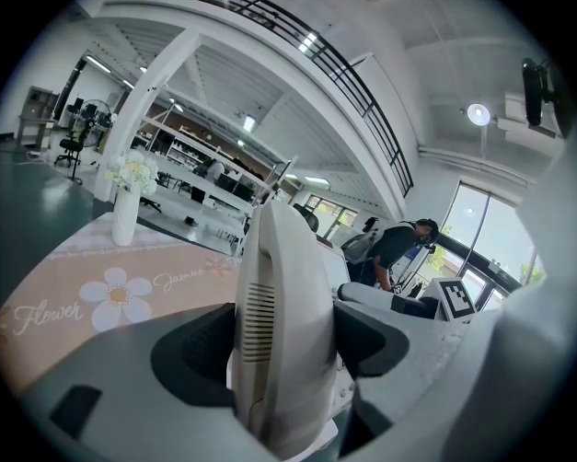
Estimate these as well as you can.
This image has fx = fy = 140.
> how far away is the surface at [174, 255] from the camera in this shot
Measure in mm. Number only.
394
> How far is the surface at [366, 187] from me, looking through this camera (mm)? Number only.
3154
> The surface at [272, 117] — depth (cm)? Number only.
253.7
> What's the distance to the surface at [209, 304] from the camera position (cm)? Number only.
33.0
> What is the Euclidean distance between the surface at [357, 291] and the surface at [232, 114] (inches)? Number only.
164.6
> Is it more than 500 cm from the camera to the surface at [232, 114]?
No
